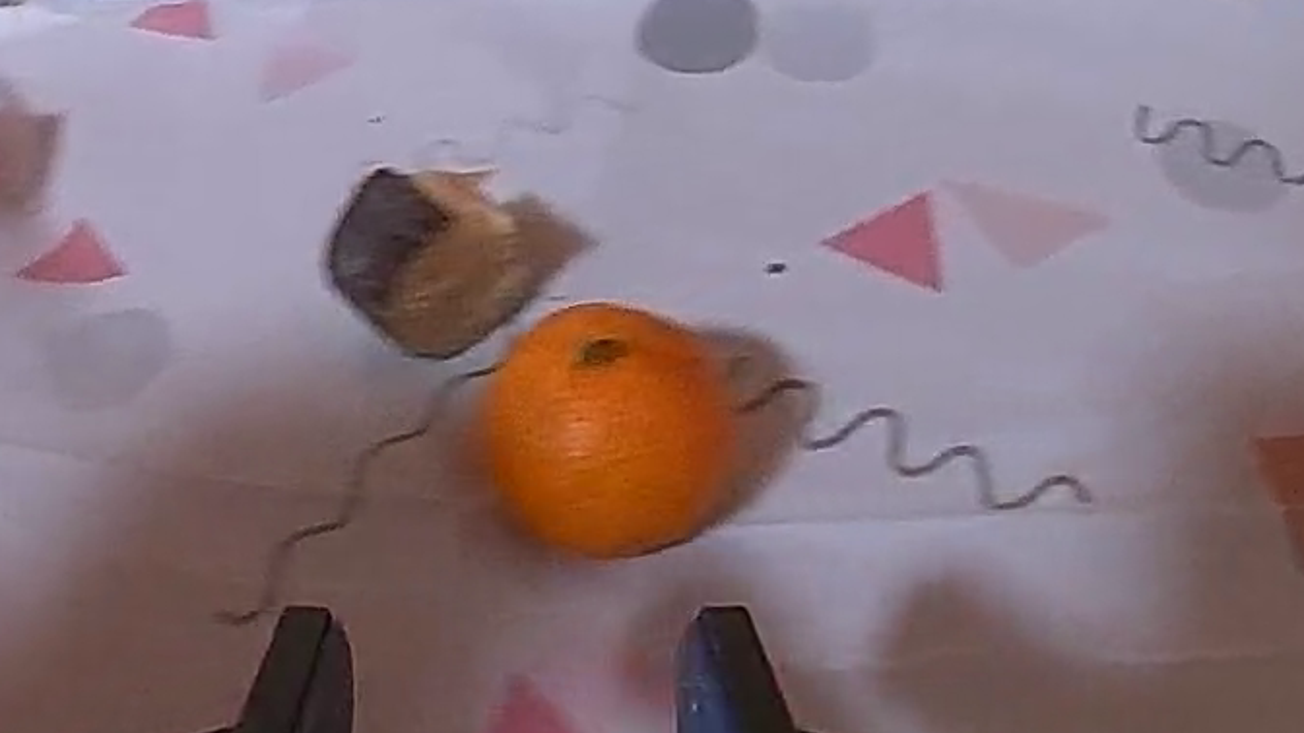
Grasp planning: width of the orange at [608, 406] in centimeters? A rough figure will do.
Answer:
4 centimetres.
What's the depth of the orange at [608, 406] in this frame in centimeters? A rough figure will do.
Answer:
18 centimetres.
